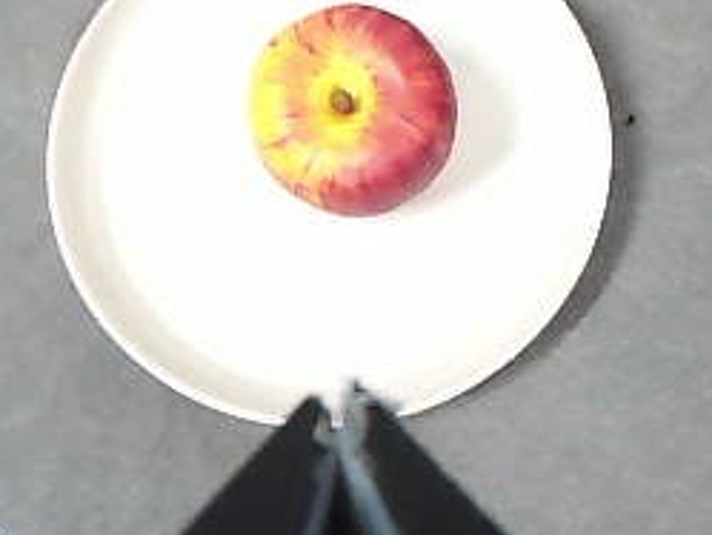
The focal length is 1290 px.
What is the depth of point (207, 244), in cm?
46.1
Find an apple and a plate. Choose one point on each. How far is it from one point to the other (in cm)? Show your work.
Apple: pixel (353, 107), depth ≈ 42.2 cm
Plate: pixel (258, 301), depth ≈ 45.4 cm
Gap in the image plane ≈ 7.5 cm
Depth gap = 45.4 − 42.2 = 3.2 cm
Straight-line distance = √(gap in the image plane² + depth gap²) = √(7.5² + 3.2²) = 8.2 cm
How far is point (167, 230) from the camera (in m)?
0.463
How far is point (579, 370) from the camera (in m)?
0.448
